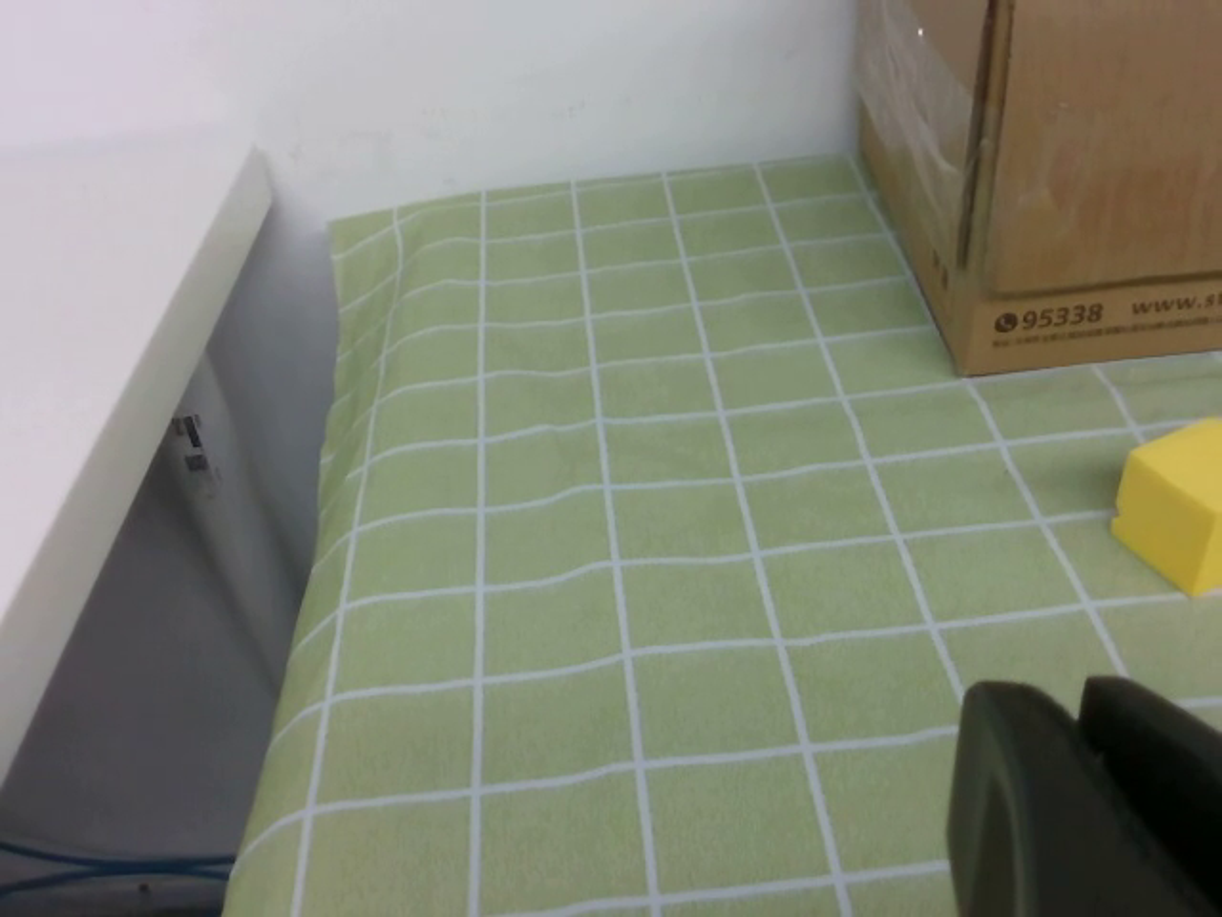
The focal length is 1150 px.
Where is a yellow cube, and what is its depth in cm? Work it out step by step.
Location: (1177, 526)
Opposite edges: (1166, 434), (1166, 577)
Span in pixels = 577 - 434 = 143 px
True span ≈ 4.6 cm
Distance = focal length * true span / span in pixels = 1150 * 4.6 / 143 = 37.0 cm
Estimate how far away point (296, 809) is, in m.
0.34
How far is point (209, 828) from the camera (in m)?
1.02
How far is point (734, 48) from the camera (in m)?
0.60
